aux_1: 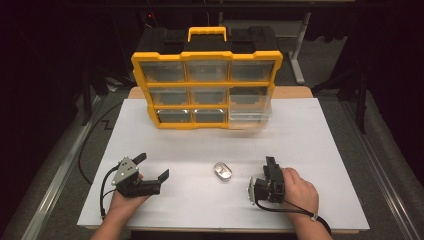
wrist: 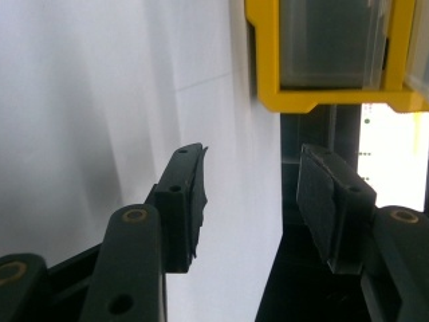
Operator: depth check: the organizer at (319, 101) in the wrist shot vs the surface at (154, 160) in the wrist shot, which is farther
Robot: The organizer at (319, 101) in the wrist shot.
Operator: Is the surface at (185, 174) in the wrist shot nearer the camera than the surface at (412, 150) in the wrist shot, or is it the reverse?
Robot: The surface at (185, 174) in the wrist shot.
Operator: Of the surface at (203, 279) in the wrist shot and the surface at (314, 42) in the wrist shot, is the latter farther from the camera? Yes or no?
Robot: Yes.
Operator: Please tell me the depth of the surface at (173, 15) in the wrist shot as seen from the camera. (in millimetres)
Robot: About 133 mm.
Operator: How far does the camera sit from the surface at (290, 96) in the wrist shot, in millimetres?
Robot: About 241 mm.
